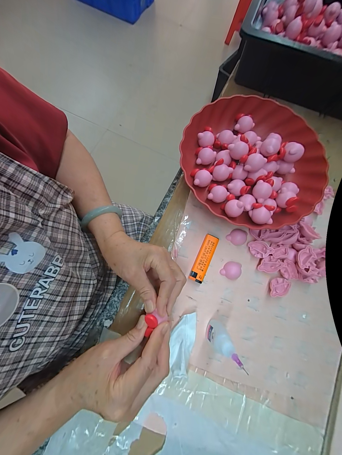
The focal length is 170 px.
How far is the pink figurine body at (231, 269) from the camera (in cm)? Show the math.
Endpoints: (219, 270), (241, 270)
Physical size ≈ 3.7 cm
Size in pixels = 241 - 219 = 22 px
Distance from the camera = focal length * physical size / size in pixels = 170 * 3.7 / 22 = 28.6 cm
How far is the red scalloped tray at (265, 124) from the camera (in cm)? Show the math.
Endpoints: (180, 163), (328, 163)
Physical size ≈ 26.7 cm
Size in pixels = 328 - 180 = 148 px
Distance from the camera = focal length * physical size / size in pixels = 170 * 26.7 / 148 = 30.7 cm
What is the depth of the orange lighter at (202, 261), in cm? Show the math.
Endpoints: (212, 235), (194, 281)
Physical size ≈ 8.1 cm
Size in pixels = sqrt((212 - 194)^2 + (281 - 235)^2) = 49 px
Distance from the camera = focal length * physical size / size in pixels = 170 * 8.1 / 49 = 28.1 cm
